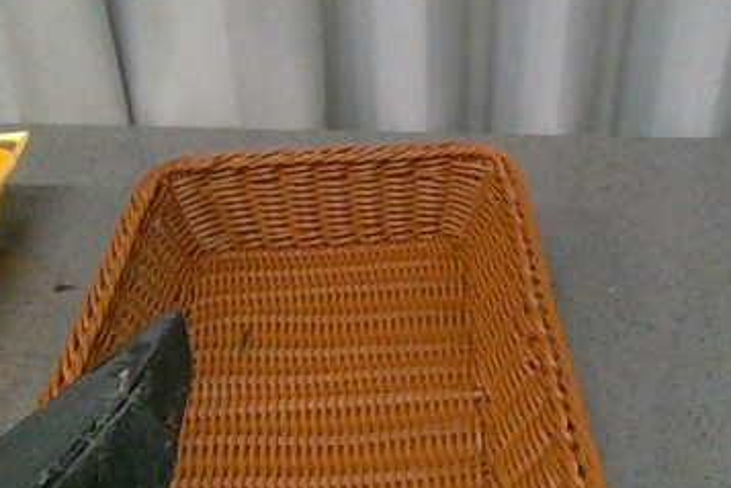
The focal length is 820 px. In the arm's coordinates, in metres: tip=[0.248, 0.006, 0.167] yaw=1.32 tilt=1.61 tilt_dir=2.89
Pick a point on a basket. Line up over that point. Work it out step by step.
Basket: at (390, 466)
Where the gripper would land: below the image
Gap right in the image ≈ -0.040 m
Gap up in the image ≈ 0.199 m
Image right, in the arm's axes = (cos(yaw), sin(yaw)) = (cos(1.32), sin(1.32)) = (0.248, 0.969)
Image up, in the arm's axes = (-sin(yaw), cos(yaw)) = (-0.969, 0.248)
Move = gap right * image right + gap up * image up = -0.040 * (0.248, 0.969) + 0.199 * (-0.969, 0.248) = (-0.203, 0.011) m
New position = tip + move = (0.248, 0.006) + (-0.203, 0.011) = (0.045, 0.017) m
Length of the move = sqrt((-0.203)^2 + 0.011^2) = 0.203 m
Already lined up (within 0.02 m)? 0.203 >= 0.02, so no
